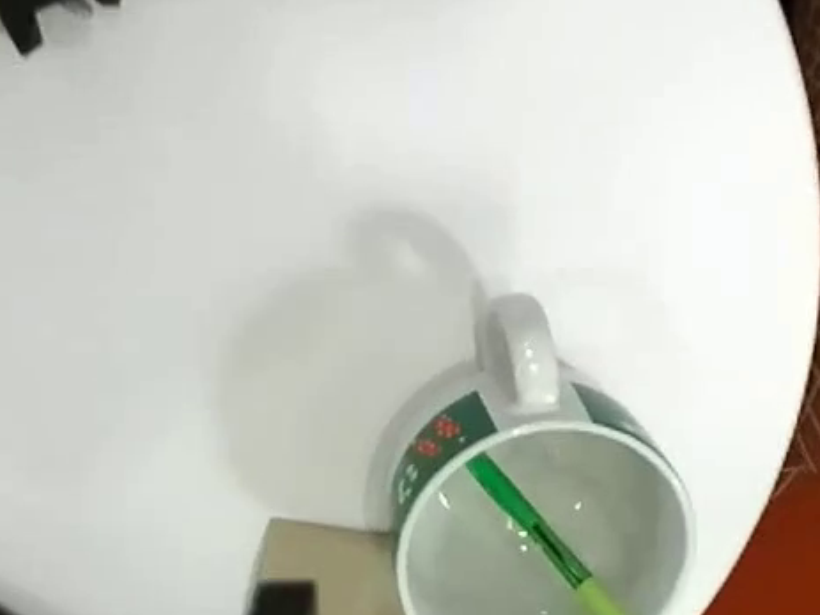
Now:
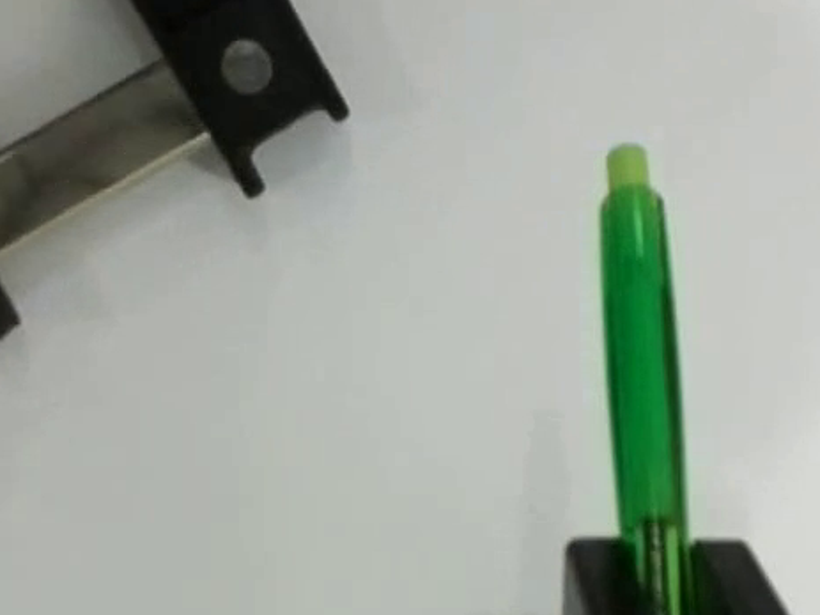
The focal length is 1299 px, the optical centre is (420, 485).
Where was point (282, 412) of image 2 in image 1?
[266, 68]
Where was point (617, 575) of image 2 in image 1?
on the gripper
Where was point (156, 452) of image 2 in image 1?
[191, 85]
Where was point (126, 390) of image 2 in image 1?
[177, 46]
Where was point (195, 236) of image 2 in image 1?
out of view
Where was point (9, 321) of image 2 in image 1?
out of view
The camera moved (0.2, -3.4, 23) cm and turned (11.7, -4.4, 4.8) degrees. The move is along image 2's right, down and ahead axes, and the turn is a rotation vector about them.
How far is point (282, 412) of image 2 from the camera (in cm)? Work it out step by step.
Match in image 1: (266, 68)
Lens distortion: small
Without the rotation = (266, 68) rotated by (-11.7, 4.4, -4.8) degrees = (349, 357)
Shift in x = 349 - 282 = 67 px
Pixels from centre = 349 - 420 = -71 px
Depth = (focal length · move right - pixels from centre · move ahead) / shift = (1299 · 0.2 - (-71) · 23) / 67 = (259.8 - (-1633)) / 67 = 1892.8 / 67 = 28.3 cm
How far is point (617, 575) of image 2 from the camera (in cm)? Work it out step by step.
Match in image 1: it moves with the camera, so can't triangulate
Estimated depth ≈ 15.6 cm
